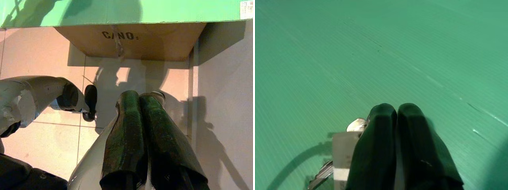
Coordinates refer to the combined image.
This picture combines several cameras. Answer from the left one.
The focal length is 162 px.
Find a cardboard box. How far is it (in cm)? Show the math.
Pixel: (134, 41)
Opposite edges: (72, 44), (195, 41)
Size in the image = √((195 - 72)² + (44 - 41)²) = 123 px
Actual size ≈ 41.8 cm
Depth = focal length · actual size / size in the image = 162 · 41.8 / 123 = 55.1 cm
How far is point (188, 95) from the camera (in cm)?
64.4
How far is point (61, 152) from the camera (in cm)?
72.9
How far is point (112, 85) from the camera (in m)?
0.707
